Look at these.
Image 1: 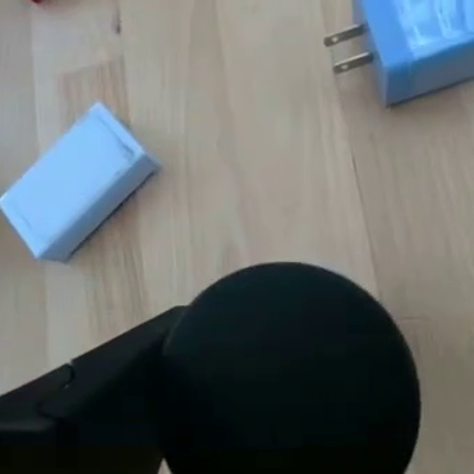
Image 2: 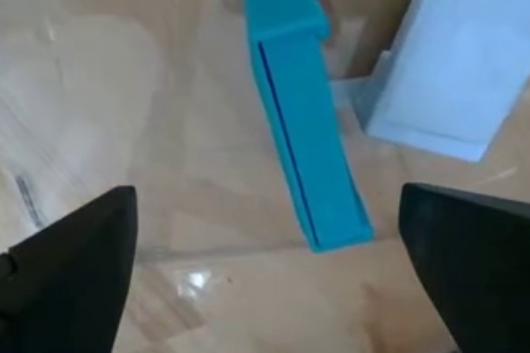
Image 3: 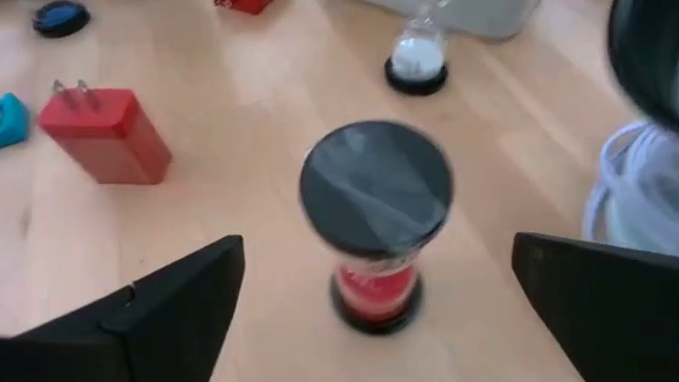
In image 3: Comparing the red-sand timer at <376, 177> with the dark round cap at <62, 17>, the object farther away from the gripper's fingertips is the dark round cap.
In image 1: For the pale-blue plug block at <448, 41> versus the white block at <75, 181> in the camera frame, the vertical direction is up.
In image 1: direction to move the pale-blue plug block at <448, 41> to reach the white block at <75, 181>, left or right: left
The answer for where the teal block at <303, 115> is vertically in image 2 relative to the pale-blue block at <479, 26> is down.
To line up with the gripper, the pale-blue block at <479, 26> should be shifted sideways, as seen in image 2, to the left.
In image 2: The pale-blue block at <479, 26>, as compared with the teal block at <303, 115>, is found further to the right in the image.
